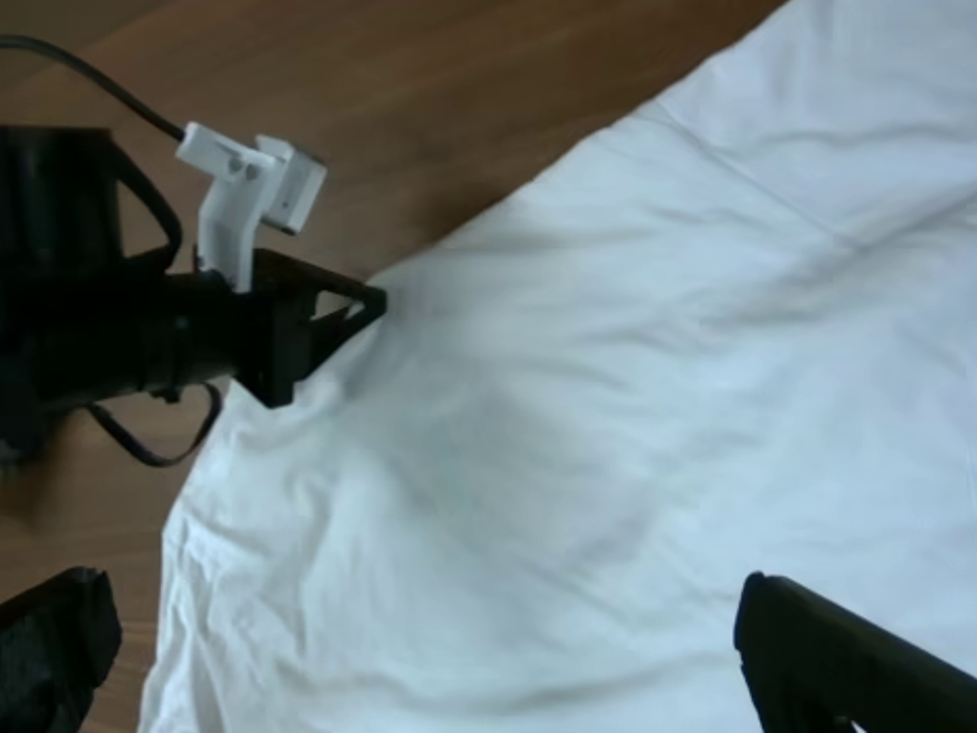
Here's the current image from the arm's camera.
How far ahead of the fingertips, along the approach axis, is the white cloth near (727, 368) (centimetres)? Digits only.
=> 23.3
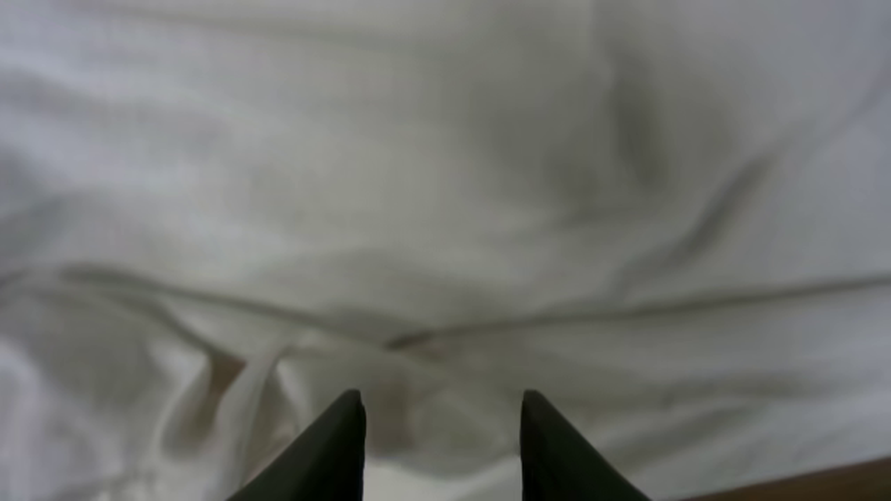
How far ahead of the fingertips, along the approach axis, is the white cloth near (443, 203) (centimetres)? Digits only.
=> 5.2
